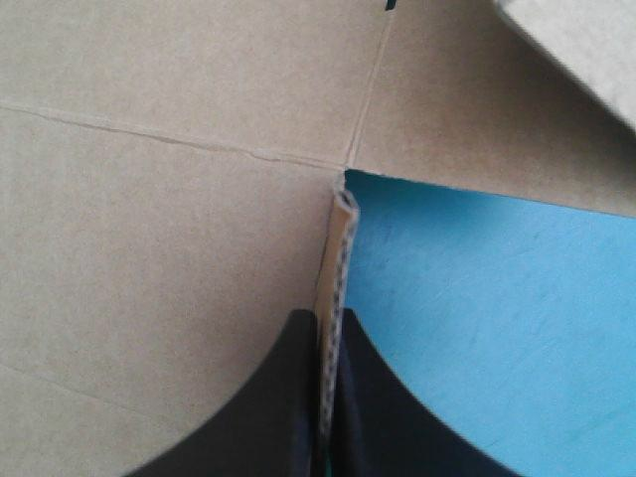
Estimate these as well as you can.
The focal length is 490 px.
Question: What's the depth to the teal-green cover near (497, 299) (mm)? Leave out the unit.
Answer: 234

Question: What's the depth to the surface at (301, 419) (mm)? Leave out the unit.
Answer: 76

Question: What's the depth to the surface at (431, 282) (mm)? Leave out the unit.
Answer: 236

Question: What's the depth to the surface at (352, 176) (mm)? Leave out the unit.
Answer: 243

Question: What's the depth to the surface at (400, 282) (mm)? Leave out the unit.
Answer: 237

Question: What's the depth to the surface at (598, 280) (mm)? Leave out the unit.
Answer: 232

